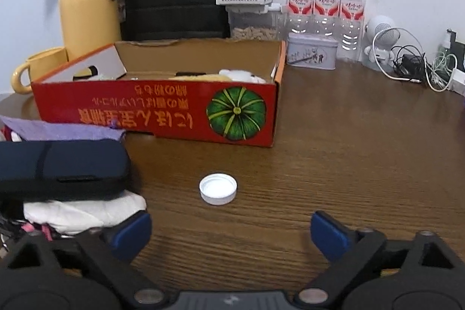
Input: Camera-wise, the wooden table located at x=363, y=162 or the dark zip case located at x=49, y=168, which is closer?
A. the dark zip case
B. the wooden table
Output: A. the dark zip case
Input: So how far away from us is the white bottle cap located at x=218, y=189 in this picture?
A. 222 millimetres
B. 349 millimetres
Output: A. 222 millimetres
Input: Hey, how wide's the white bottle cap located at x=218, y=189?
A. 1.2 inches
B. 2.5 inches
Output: A. 1.2 inches
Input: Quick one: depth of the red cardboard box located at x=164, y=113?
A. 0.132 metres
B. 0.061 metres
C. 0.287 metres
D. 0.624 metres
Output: C. 0.287 metres
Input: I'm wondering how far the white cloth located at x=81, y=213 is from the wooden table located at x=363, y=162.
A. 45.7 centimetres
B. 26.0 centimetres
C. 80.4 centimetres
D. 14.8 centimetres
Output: B. 26.0 centimetres
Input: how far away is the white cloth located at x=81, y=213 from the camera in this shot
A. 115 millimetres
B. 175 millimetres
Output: B. 175 millimetres
